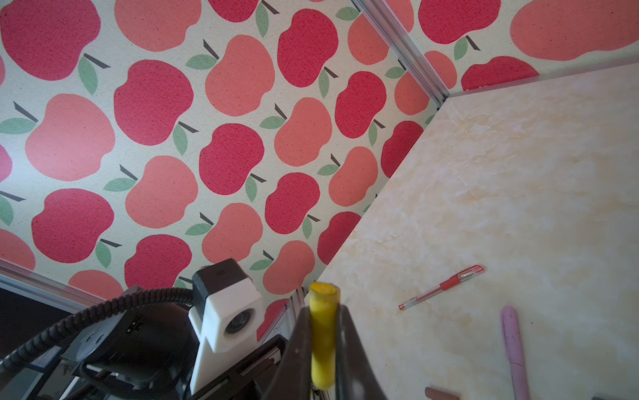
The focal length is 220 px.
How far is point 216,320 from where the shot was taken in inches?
5.28

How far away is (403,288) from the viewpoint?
42.7 centimetres

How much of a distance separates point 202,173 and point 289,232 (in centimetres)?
28.4

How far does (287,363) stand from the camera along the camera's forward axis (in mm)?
64

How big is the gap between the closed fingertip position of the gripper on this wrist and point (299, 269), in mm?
659

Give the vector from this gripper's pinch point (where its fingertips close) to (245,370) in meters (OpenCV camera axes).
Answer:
(-0.063, 0.088, 0.089)

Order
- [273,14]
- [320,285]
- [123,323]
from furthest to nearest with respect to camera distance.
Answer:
[273,14] > [123,323] > [320,285]

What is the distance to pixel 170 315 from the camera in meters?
0.207

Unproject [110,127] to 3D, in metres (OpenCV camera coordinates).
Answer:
(-0.486, -0.132, 0.510)

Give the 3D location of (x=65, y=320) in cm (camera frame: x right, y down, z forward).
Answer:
(-15.4, 7.3, 13.4)

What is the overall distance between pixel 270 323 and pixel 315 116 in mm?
635

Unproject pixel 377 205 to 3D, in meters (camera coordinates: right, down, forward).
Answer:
(0.157, 0.041, 0.638)

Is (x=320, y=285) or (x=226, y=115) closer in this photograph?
(x=320, y=285)

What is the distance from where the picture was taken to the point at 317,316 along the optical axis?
0.087 metres

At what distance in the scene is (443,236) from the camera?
1.381 feet

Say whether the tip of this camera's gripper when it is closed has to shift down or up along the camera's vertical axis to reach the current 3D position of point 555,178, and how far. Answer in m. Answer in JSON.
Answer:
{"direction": "up", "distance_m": 0.065}

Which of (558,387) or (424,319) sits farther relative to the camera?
(424,319)

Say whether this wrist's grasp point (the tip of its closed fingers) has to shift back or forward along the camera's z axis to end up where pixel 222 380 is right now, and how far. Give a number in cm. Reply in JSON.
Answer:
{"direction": "forward", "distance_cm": 7.6}

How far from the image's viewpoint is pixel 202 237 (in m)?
0.620

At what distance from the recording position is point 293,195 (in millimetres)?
661

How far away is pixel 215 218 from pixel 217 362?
504mm

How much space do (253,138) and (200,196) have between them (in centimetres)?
20.1

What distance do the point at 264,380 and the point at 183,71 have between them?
60.3 cm

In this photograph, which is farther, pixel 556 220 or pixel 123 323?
pixel 556 220

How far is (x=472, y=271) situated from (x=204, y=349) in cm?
36.3

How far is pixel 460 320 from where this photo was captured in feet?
1.062

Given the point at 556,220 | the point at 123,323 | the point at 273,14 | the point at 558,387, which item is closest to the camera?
the point at 123,323
